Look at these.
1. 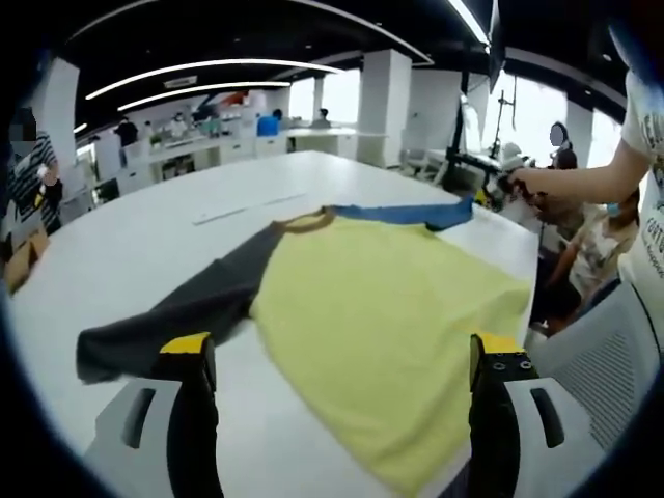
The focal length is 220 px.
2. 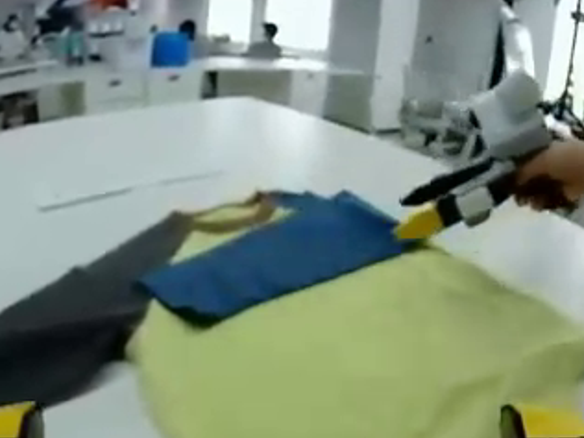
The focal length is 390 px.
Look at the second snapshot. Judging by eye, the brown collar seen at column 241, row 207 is 48cm from the camera.
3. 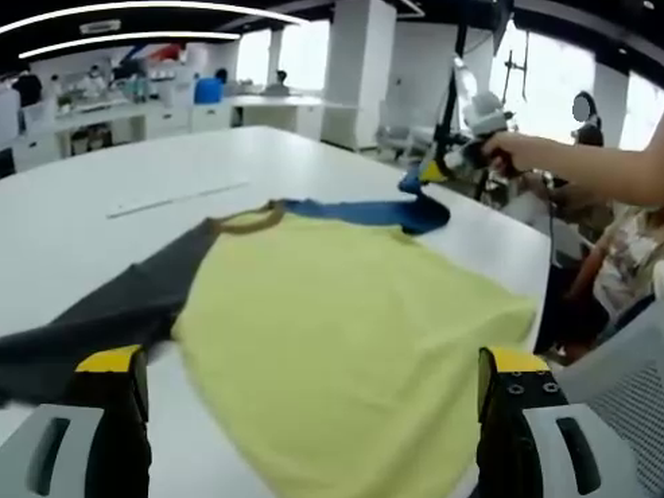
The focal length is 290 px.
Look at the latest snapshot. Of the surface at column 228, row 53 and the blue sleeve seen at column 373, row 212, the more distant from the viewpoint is the surface at column 228, row 53.
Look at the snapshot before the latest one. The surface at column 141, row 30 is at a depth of 218cm.
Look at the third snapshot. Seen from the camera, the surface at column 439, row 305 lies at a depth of 32cm.
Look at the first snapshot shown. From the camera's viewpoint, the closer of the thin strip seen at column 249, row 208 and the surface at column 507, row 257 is the surface at column 507, row 257.
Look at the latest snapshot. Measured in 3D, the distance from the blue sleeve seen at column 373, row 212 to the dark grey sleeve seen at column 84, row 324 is 46cm.
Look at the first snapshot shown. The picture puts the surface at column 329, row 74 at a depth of 475cm.
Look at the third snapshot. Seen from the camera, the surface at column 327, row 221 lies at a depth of 45cm.
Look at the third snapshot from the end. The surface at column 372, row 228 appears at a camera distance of 42cm.
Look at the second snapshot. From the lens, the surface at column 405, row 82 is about 408cm away.
